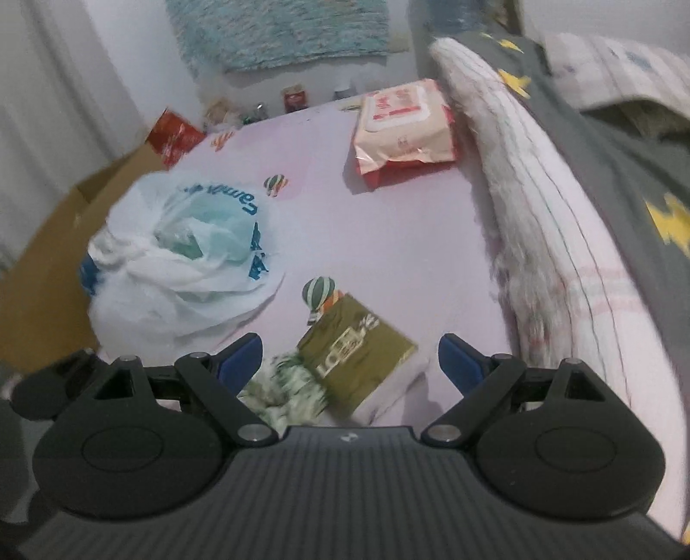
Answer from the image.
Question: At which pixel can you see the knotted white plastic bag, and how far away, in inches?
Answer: (181, 258), 9.8 inches

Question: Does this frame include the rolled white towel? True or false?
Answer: true

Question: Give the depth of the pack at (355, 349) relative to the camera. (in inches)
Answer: It's roughly 7.4 inches from the lens.

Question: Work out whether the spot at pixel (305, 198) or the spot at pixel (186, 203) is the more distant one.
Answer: The spot at pixel (305, 198) is the more distant one.

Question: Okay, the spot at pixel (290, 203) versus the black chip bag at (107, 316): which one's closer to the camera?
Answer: I can't see the black chip bag here.

